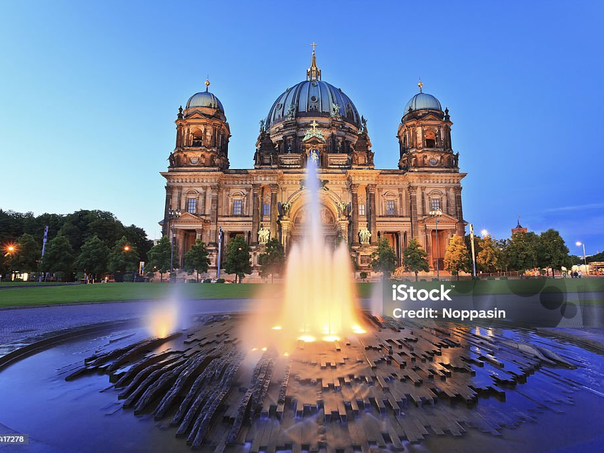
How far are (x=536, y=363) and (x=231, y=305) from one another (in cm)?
1498

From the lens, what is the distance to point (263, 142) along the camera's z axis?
61.8 metres

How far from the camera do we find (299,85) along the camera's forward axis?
247ft

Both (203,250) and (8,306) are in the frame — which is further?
(203,250)

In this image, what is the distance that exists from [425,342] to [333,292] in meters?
4.88

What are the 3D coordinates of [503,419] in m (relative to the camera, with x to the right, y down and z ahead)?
(2.50, 2.39, 4.14)

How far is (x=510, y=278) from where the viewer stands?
43.6m

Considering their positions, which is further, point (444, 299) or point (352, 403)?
point (444, 299)

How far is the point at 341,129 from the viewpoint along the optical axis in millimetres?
68582

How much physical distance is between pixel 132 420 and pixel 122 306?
15899 millimetres

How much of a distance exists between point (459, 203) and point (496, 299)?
39912mm

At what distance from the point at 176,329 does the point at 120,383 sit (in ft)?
16.6

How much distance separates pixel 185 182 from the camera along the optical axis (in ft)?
189

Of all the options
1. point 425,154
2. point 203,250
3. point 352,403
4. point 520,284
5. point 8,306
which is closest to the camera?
point 352,403

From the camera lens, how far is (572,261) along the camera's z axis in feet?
185

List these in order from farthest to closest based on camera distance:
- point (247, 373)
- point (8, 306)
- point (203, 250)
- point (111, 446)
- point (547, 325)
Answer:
point (203, 250), point (8, 306), point (547, 325), point (247, 373), point (111, 446)

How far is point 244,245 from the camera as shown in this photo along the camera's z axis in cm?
4537

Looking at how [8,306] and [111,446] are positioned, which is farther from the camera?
[8,306]

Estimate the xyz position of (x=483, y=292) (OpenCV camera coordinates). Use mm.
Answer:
(13396, 4823, 24606)

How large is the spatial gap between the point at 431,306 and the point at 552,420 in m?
13.6

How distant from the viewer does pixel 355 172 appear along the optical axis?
183ft

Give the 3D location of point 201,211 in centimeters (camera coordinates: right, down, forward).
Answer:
(-1638, -242, 5691)

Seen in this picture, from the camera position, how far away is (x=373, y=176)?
56.0m
